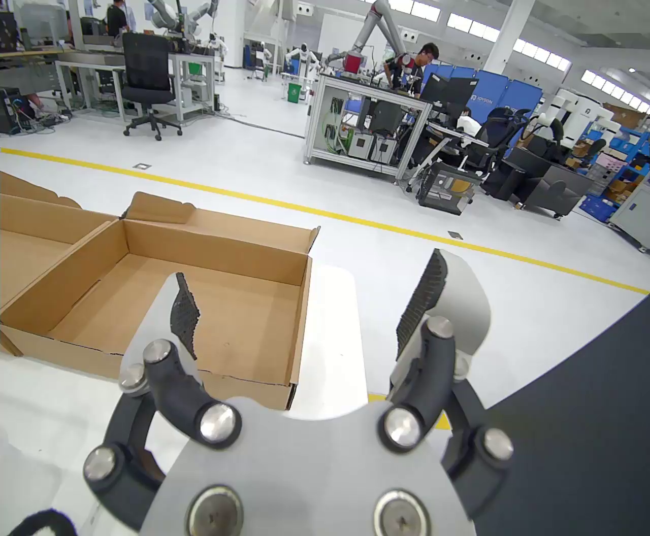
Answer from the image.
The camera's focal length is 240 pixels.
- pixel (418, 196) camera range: 113.1 inches.
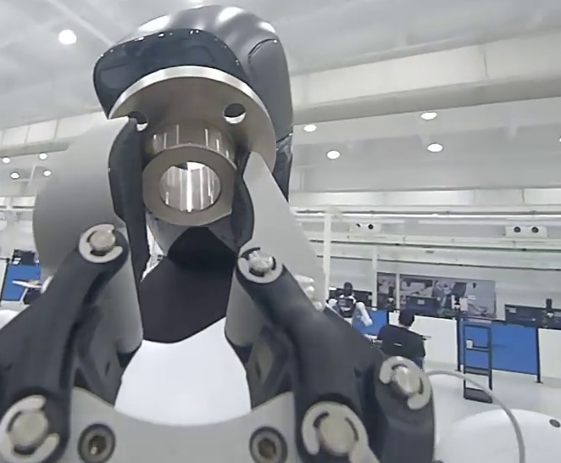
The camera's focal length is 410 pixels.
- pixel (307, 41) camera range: 219.1 inches.
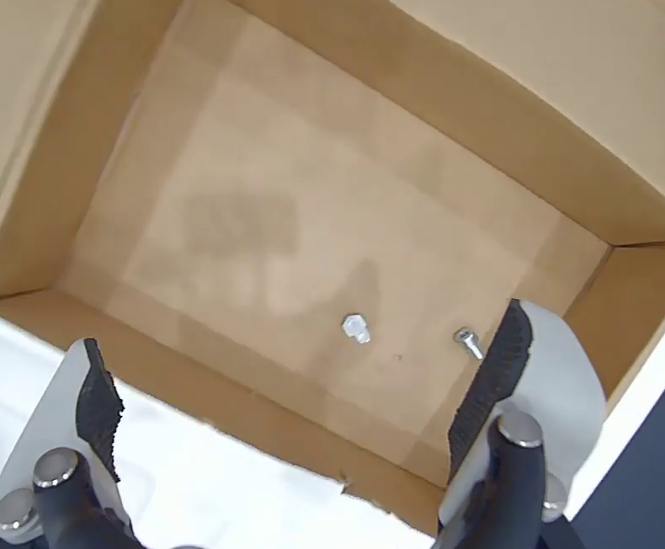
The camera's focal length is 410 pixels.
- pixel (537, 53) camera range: 8.1 inches.
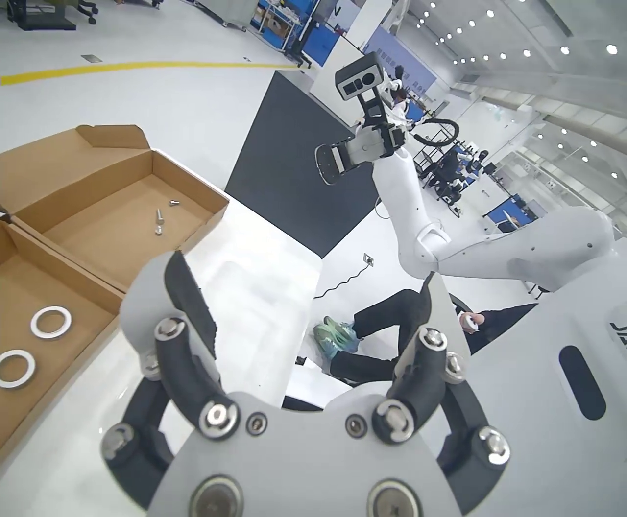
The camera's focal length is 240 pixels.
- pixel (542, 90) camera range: 191.2 inches.
